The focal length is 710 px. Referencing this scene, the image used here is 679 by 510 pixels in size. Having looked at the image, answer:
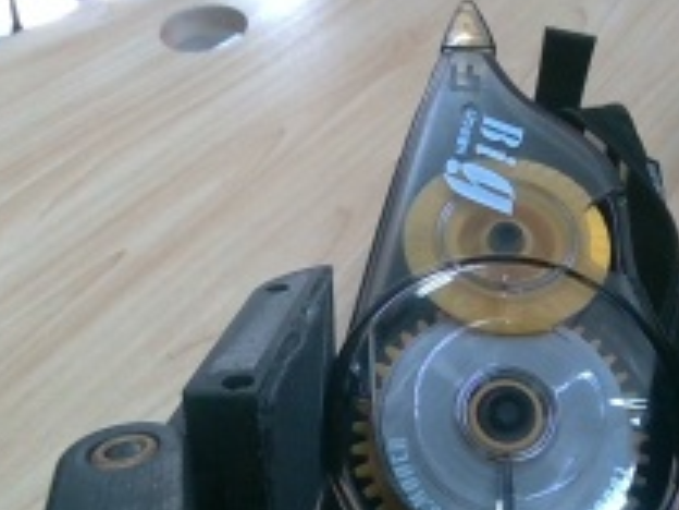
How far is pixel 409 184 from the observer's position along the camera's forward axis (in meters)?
0.11

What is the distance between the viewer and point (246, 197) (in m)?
0.32

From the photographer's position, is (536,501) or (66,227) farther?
(66,227)

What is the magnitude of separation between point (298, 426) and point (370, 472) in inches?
0.49

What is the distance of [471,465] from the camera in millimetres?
85

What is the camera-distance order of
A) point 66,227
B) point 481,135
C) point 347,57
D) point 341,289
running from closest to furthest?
point 481,135
point 341,289
point 66,227
point 347,57

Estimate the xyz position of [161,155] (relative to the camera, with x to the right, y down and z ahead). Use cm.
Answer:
(-8.2, -4.6, 35.0)

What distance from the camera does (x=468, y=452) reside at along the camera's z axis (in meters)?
0.09

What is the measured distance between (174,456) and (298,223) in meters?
0.24

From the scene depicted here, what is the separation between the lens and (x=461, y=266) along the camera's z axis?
3.61 inches

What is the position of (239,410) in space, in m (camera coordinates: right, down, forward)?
(-0.010, 0.015, 0.071)

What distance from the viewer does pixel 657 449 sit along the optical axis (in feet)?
0.27

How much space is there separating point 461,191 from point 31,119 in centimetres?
32.3

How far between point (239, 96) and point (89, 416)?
185 mm

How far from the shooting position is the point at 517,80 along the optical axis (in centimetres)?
36.4

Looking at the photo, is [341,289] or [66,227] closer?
[341,289]

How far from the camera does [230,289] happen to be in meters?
0.29

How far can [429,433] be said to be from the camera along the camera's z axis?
87 millimetres

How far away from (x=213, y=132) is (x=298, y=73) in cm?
5.9

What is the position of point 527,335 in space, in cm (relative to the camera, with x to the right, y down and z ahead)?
(2.4, 1.0, 8.9)

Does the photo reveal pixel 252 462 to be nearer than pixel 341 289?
Yes

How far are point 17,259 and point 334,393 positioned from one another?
25.7 centimetres

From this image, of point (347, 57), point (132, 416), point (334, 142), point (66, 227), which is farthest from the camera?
point (347, 57)
